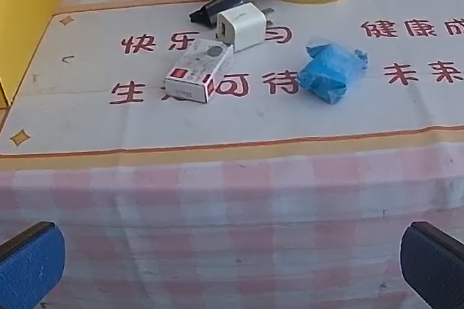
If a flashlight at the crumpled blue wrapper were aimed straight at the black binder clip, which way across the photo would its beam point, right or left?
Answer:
Left.
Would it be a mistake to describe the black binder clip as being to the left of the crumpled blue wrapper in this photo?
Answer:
No.
